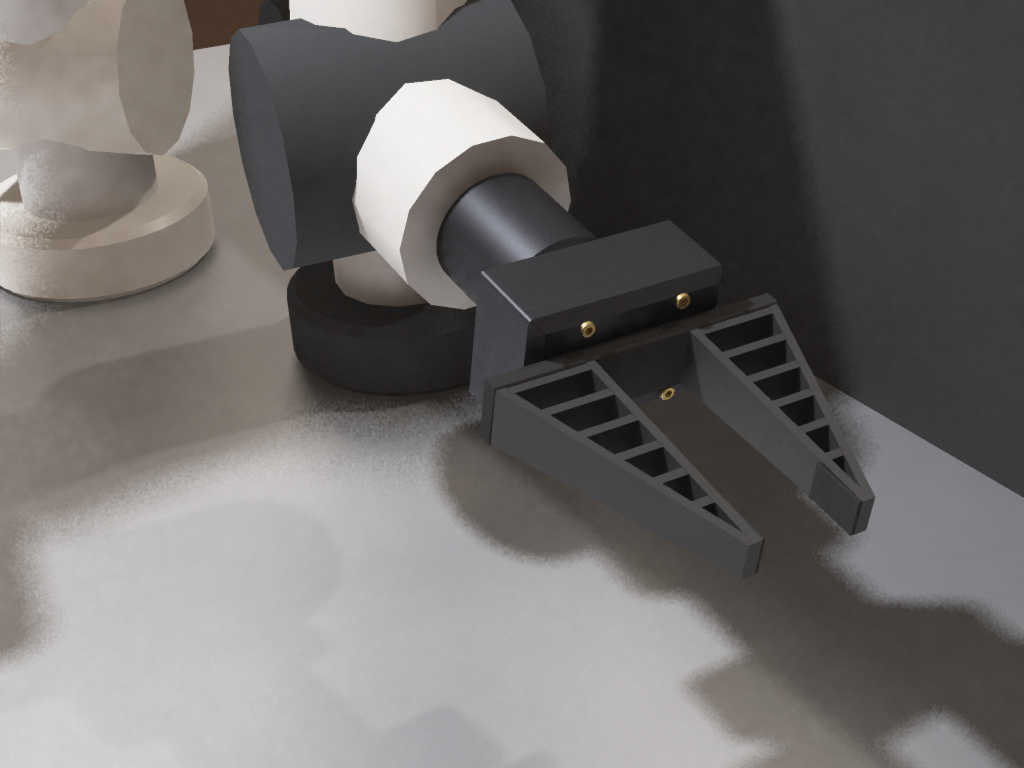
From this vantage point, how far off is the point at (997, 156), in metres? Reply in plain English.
Seen from the camera, the point at (997, 156) lies at a depth of 0.636 m.
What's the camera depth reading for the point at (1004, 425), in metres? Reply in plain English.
The photo places the point at (1004, 425) at a depth of 0.679 m.
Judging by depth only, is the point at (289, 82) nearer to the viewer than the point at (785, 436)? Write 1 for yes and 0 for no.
0
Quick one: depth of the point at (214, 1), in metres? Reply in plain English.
The camera depth at the point at (214, 1) is 3.735 m.
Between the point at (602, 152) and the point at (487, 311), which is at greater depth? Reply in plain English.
In terms of distance to the camera, between the point at (602, 152) and the point at (487, 311) the larger belongs to the point at (602, 152).
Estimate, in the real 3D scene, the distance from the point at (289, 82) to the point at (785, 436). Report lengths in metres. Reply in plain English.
The Euclidean distance from the point at (289, 82) to the point at (785, 436) measures 0.204 m.
